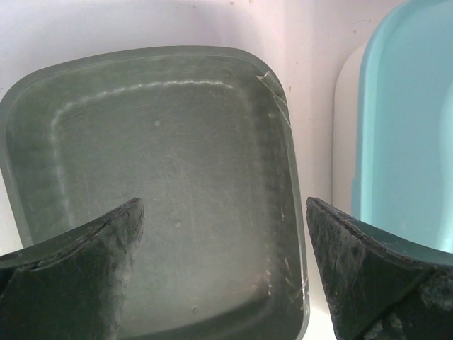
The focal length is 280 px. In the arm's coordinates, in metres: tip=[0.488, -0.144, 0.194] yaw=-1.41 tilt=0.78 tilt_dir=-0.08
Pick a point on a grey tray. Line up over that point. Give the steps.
Grey tray: at (181, 129)
Where the gripper would land: (191, 168)
Offset right in the picture ≈ -0.010 m
Offset up in the picture ≈ 0.044 m
Picture right, in the arm's axes = (cos(yaw), sin(yaw)) = (cos(-1.41), sin(-1.41)) = (0.160, -0.987)
Picture up, in the arm's axes = (-sin(yaw), cos(yaw)) = (0.987, 0.160)
Move = offset right * picture right + offset up * picture up = -0.010 * (0.160, -0.987) + 0.044 * (0.987, 0.160) = (0.042, 0.017) m
New position = tip + move = (0.488, -0.144) + (0.042, 0.017) = (0.530, -0.127) m
Distance to move = sqrt(0.042^2 + 0.017^2) = 0.045 m
Already lined up (within 0.02 m)? 0.045 >= 0.02, so no
